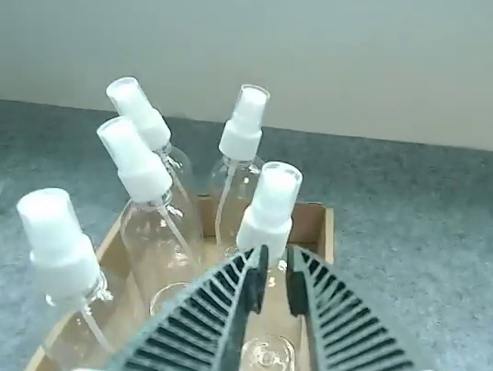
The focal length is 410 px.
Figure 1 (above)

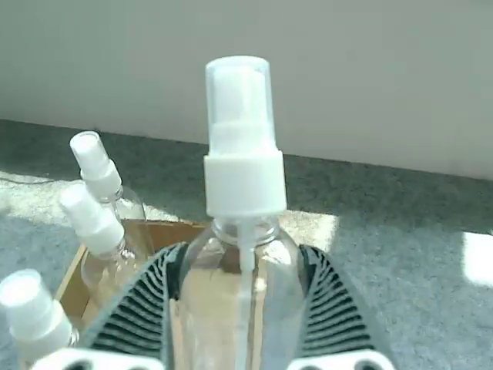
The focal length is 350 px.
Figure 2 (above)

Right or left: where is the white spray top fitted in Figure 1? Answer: Left
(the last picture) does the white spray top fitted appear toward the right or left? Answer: Left
